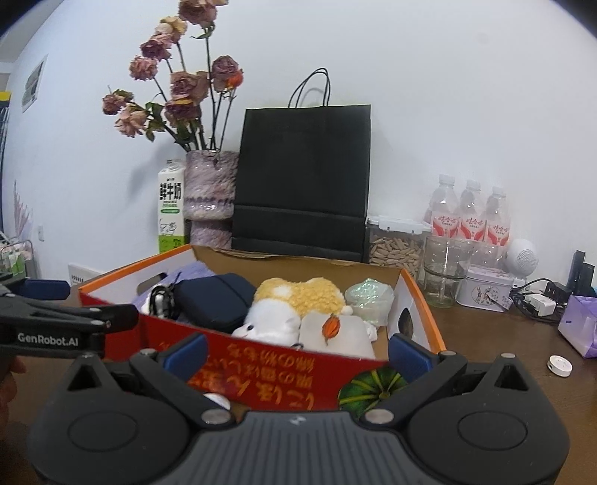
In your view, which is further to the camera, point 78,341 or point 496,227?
point 496,227

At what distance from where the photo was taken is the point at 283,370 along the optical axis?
17.7cm

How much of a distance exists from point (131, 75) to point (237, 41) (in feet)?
0.958

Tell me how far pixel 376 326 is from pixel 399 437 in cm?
27.8

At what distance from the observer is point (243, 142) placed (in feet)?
1.640

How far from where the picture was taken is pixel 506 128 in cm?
42.5

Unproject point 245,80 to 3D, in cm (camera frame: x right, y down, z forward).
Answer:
(-13.4, -46.9, 56.2)

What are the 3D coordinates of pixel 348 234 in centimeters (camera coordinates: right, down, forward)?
(8.7, -6.1, 48.1)

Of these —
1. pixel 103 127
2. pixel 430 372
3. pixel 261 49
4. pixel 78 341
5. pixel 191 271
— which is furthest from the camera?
pixel 103 127

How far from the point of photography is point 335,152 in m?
0.454

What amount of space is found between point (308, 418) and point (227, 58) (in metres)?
0.562

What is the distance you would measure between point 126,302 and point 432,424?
32.0cm

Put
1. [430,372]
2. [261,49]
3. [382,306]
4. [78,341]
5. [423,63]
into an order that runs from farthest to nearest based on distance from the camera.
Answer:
1. [261,49]
2. [423,63]
3. [382,306]
4. [78,341]
5. [430,372]

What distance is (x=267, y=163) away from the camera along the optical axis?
1.635 ft

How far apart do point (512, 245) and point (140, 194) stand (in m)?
1.003

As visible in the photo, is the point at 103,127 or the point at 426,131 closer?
the point at 426,131

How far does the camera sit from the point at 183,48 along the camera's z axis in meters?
0.572

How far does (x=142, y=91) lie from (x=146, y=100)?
51 mm

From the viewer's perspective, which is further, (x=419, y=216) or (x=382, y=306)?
(x=419, y=216)

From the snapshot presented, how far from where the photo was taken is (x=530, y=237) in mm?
469

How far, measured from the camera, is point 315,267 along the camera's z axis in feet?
1.285

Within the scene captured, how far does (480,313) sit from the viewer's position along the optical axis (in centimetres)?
40.3

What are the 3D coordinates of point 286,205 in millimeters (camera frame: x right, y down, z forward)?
(-24, -119, 507)
